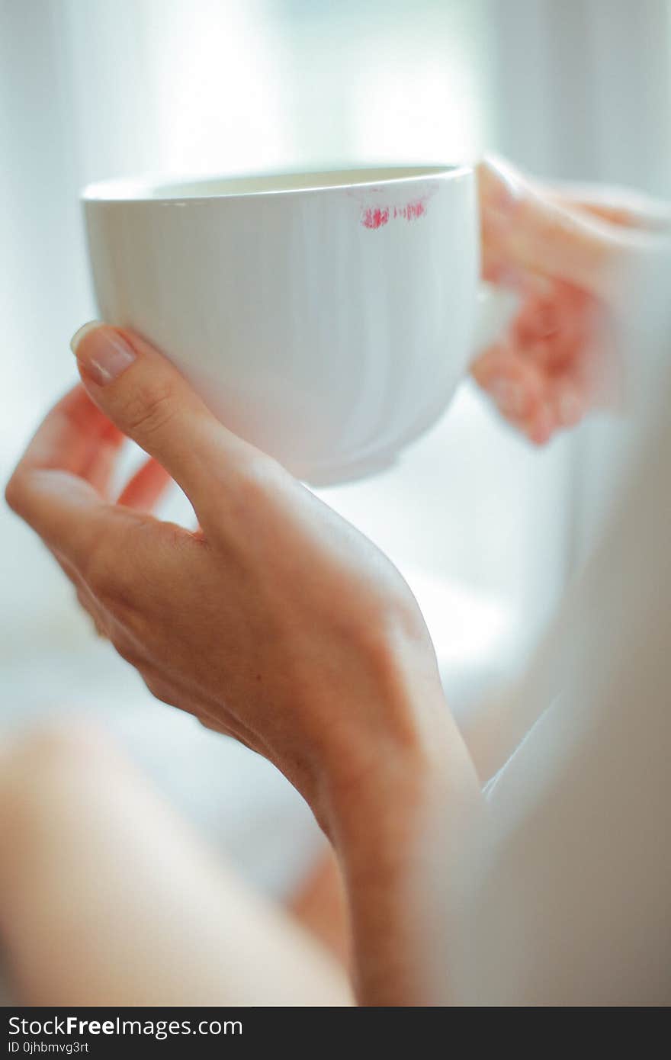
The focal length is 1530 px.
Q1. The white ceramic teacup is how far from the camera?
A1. 38.0 cm

